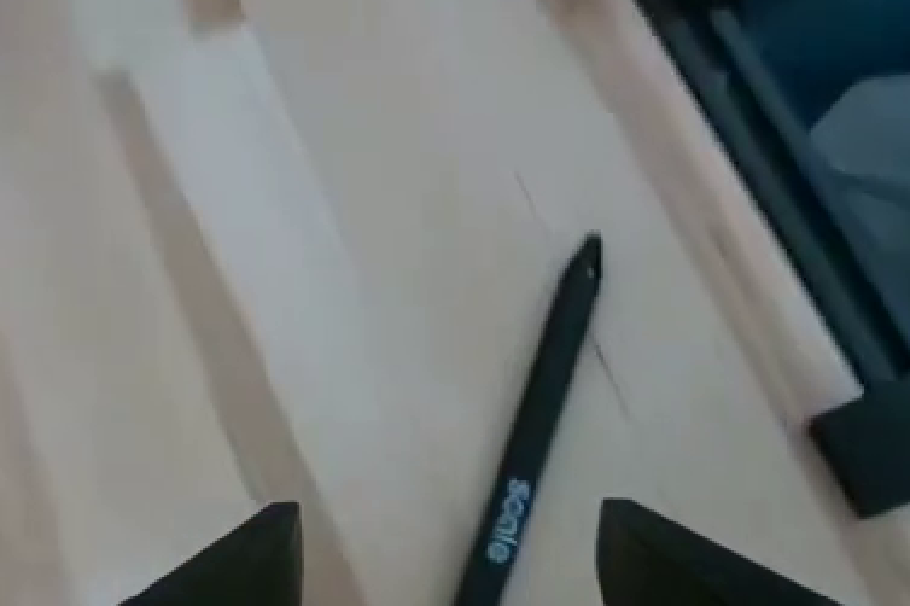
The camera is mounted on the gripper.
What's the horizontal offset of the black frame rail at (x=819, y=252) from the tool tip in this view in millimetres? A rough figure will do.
97 millimeters to the right

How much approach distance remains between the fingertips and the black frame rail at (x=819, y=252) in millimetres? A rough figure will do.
98 millimeters

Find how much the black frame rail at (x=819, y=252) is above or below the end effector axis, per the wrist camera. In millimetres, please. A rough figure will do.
24 millimeters up

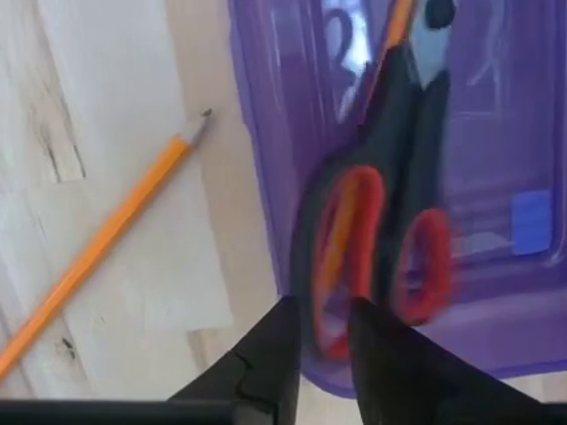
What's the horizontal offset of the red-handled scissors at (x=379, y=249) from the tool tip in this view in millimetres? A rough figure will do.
24 millimeters to the right

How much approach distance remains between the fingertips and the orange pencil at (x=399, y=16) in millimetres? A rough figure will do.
66 millimeters

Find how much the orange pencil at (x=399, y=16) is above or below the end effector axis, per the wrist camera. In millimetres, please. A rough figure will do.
75 millimeters up

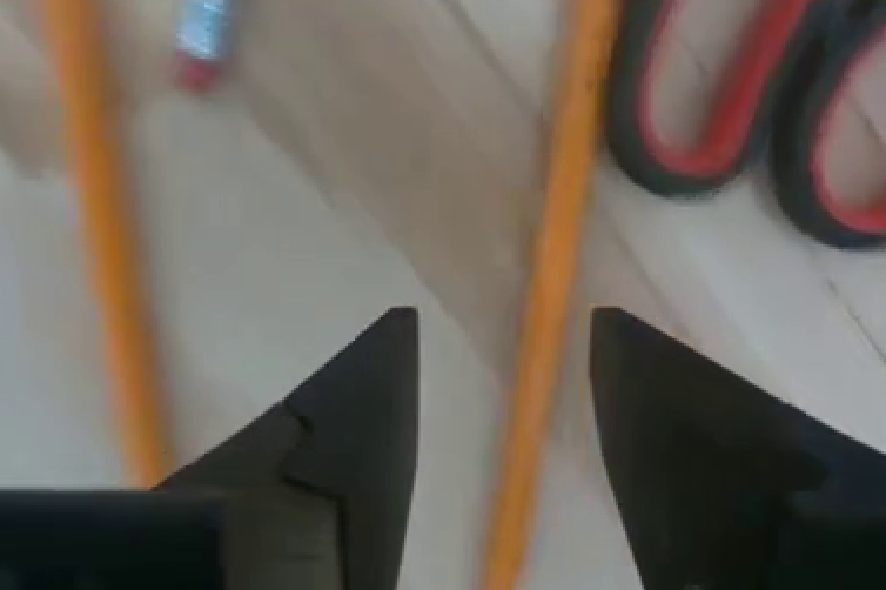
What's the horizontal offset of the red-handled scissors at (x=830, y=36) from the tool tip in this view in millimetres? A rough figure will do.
61 millimeters to the right

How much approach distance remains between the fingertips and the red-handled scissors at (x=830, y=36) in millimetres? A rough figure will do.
43 millimeters

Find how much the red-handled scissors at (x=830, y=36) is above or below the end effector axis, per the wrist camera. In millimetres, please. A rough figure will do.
36 millimeters up

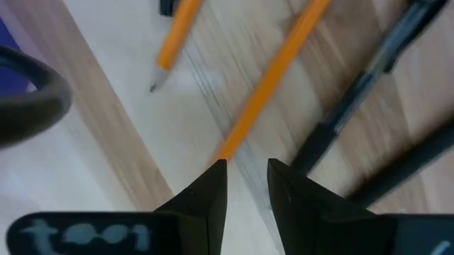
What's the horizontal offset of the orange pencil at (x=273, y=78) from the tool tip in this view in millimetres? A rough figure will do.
12 millimeters to the right

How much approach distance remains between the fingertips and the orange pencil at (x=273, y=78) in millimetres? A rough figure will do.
18 millimeters

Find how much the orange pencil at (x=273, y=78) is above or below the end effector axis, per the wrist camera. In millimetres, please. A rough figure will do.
41 millimeters up

